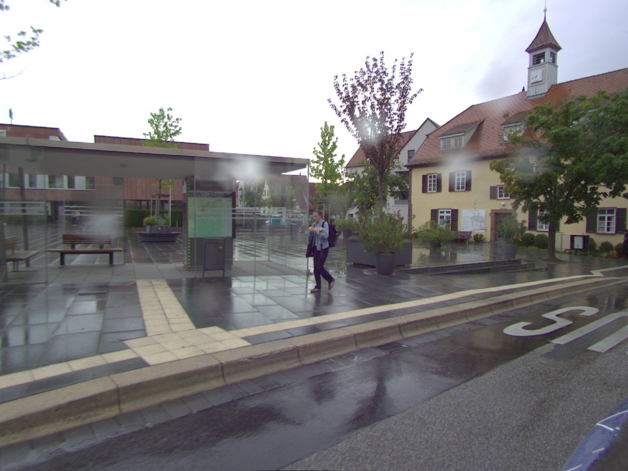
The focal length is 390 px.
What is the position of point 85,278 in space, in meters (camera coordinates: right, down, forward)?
(-5.00, 0.90, 8.32)

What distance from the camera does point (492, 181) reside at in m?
30.4

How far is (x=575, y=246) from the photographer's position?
24810 mm

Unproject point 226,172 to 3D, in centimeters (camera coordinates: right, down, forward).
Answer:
(-236, -162, 1033)

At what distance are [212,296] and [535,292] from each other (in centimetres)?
752

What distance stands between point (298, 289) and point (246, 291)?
1.14 meters

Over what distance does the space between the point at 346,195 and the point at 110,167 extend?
2707 cm

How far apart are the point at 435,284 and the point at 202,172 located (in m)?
6.43

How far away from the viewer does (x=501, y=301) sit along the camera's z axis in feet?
26.7

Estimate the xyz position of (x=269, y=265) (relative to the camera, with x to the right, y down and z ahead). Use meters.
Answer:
(-1.35, 0.86, 11.67)

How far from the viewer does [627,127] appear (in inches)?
667

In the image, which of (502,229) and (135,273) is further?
(502,229)

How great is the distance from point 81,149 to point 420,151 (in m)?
32.8

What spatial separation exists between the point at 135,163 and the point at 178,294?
147 inches

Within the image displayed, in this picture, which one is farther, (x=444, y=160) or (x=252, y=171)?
(x=444, y=160)

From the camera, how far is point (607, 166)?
16.2 meters

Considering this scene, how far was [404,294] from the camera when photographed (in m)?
8.19

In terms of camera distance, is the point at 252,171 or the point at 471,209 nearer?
the point at 252,171

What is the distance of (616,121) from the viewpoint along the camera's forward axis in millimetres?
16694

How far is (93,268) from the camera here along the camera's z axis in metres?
9.83

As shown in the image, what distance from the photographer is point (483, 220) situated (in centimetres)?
3105

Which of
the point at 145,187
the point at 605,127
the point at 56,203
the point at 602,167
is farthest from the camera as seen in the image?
the point at 56,203

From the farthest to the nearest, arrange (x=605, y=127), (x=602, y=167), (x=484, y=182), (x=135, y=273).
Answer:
(x=484, y=182) → (x=605, y=127) → (x=602, y=167) → (x=135, y=273)
